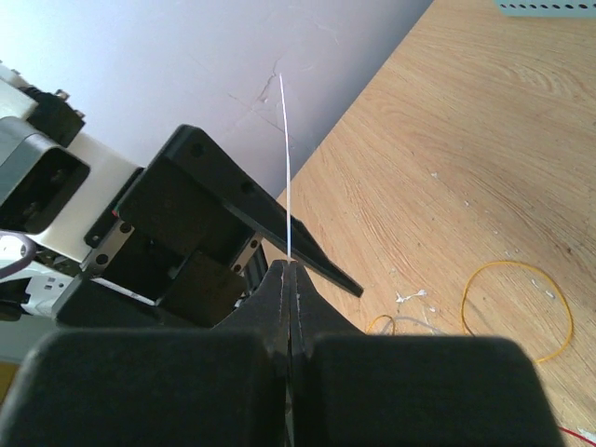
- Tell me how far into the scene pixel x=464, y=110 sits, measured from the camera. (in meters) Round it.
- 0.47 m
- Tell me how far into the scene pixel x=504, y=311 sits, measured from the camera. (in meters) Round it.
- 0.33 m
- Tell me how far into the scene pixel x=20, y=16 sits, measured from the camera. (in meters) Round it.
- 0.52 m
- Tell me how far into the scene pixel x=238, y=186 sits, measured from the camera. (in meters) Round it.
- 0.20 m
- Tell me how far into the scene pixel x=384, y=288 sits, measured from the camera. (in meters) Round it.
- 0.45 m
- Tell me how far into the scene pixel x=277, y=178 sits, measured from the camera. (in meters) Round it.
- 0.81 m
